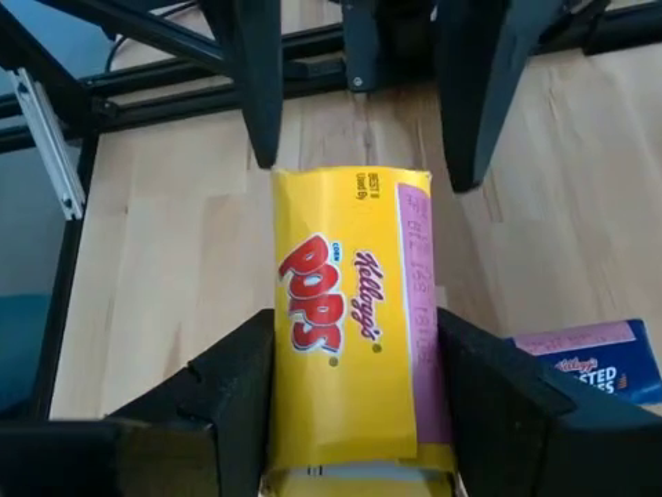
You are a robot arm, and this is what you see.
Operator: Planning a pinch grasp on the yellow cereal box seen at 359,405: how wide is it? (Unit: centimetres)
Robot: 3.3
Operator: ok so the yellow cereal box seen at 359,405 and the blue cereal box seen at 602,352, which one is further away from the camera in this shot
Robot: blue cereal box
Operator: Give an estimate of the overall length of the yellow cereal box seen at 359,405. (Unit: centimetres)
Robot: 6.0
